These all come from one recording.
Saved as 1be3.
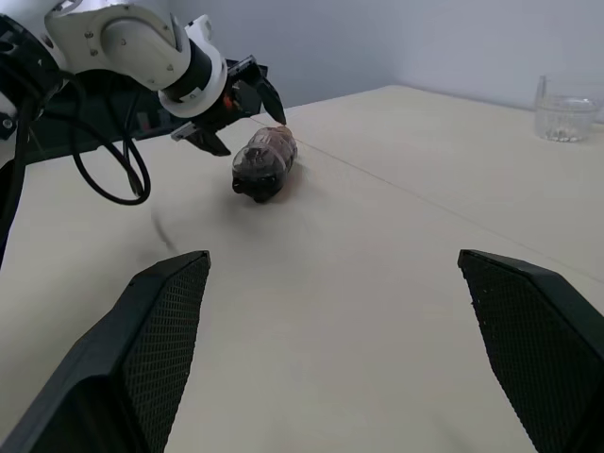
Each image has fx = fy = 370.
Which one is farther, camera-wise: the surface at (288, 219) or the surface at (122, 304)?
surface at (288, 219)
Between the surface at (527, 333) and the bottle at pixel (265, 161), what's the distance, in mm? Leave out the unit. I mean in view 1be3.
365
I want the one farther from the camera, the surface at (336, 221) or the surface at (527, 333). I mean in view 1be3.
surface at (336, 221)
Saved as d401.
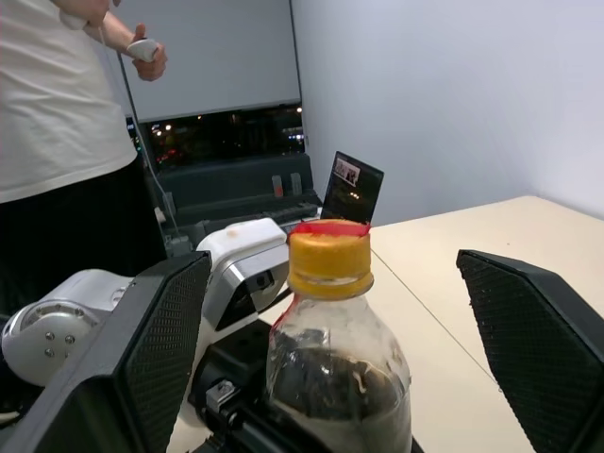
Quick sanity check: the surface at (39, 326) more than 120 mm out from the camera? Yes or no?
Yes
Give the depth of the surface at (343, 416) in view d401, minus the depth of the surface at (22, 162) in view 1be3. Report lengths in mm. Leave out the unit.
-109
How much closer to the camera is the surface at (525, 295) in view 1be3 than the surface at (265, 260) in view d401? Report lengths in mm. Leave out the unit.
86
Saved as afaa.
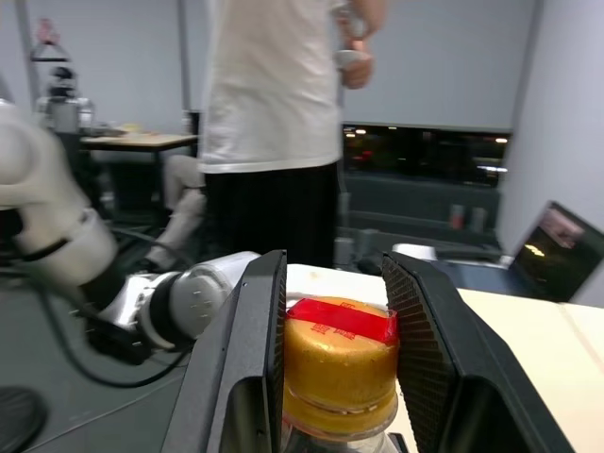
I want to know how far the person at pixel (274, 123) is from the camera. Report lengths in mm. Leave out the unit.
844
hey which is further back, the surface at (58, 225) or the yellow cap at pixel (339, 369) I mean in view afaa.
surface at (58, 225)
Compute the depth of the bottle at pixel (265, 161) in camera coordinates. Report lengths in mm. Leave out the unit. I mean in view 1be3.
417
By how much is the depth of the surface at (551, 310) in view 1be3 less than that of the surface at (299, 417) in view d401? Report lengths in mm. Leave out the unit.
54
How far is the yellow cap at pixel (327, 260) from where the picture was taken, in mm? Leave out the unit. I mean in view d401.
105
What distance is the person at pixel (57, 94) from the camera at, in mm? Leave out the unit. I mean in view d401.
704
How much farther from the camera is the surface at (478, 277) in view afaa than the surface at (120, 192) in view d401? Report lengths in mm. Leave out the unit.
162
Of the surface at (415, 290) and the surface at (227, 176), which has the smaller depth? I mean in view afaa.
surface at (415, 290)
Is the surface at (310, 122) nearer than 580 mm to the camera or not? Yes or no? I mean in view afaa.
No
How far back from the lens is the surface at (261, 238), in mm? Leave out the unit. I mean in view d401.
168
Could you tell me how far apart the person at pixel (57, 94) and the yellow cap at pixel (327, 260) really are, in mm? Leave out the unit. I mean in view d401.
805
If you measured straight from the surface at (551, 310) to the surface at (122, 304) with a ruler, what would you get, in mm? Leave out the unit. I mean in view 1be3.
78
